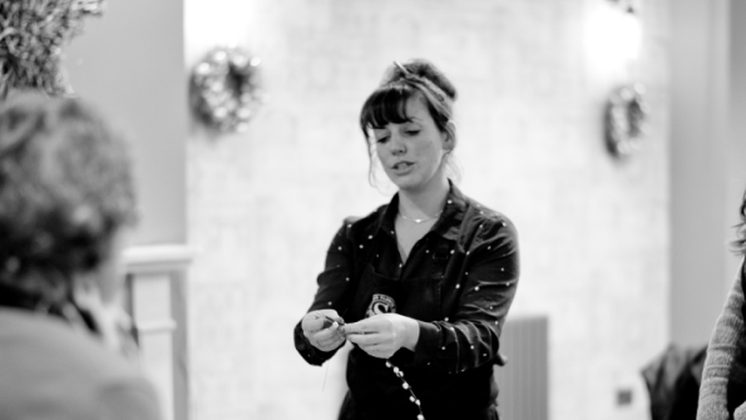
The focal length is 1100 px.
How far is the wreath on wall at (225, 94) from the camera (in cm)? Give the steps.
Opposite edges: (225, 46), (225, 132)
True span ≈ 35.5 cm
Apparent span = 132 - 46 = 86 px
Distance = focal length * true span / apparent span = 1100 * 35.5 / 86 = 454.1 cm
